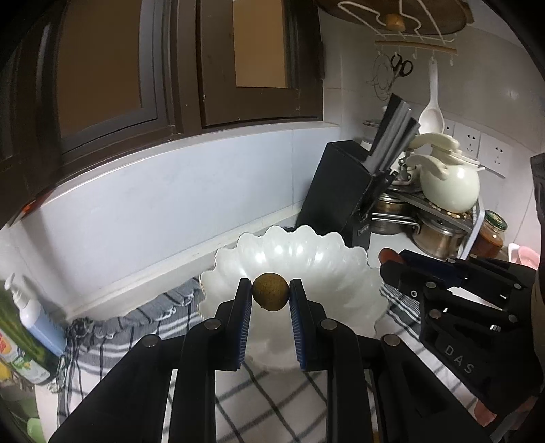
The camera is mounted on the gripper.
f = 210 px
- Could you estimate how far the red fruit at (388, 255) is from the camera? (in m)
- That's 0.147 m.
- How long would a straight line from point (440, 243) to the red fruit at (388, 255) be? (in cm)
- That's roughly 39.0 cm.
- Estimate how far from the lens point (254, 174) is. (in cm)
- 40.5 cm from the camera.
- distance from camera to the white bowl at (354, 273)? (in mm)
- 340 mm from the camera.
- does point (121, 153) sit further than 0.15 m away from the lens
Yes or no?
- Yes.
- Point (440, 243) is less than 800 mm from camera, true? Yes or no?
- Yes.
